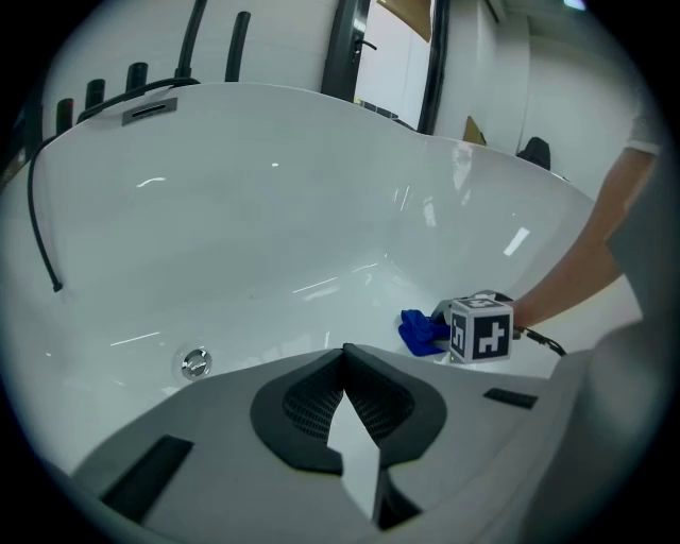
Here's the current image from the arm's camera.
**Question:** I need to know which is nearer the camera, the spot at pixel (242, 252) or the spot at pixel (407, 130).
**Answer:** Pretty sure it's the spot at pixel (242, 252).

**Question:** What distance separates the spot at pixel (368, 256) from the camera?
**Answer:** The spot at pixel (368, 256) sits about 47.7 cm away.

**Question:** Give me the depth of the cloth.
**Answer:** That's 28.2 cm.

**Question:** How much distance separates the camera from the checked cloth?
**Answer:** I don't see a checked cloth.

